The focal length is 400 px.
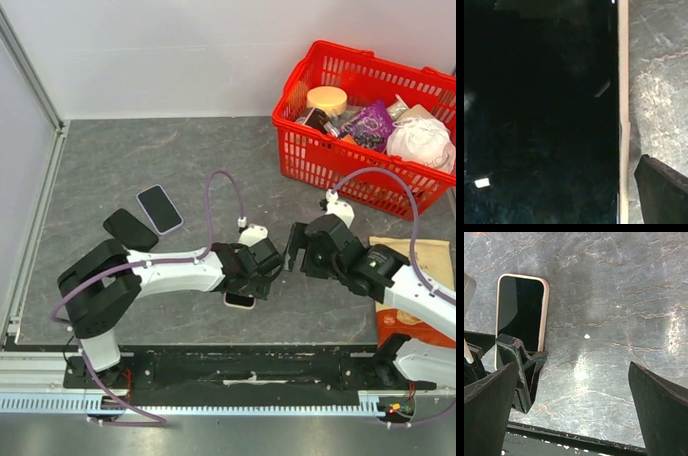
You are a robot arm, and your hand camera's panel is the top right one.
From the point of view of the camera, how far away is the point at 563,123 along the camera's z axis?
5.49 inches

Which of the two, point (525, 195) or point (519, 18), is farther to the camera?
point (525, 195)

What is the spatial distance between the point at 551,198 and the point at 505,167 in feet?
0.070

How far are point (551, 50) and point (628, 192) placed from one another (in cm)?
6.9

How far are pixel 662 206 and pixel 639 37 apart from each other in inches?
2.26

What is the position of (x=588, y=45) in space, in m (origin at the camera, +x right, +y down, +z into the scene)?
(0.004, -0.022, 0.132)

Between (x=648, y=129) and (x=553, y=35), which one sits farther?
(x=648, y=129)

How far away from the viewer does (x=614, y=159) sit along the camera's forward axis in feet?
0.480

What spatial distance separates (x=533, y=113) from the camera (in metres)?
0.137

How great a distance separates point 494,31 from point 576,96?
34mm

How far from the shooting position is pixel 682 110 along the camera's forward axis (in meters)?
0.154

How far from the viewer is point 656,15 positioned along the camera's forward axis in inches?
5.52

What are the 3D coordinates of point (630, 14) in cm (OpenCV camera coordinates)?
(1.8, -3.3, 13.9)

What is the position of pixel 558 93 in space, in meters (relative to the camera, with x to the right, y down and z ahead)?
(-0.006, -0.006, 0.136)

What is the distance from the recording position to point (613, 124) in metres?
0.142

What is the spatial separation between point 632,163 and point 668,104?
2.7 centimetres

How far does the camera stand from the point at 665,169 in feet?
0.435

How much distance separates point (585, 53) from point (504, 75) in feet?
0.090

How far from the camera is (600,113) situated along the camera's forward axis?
0.140m

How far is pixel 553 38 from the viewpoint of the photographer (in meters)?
0.130
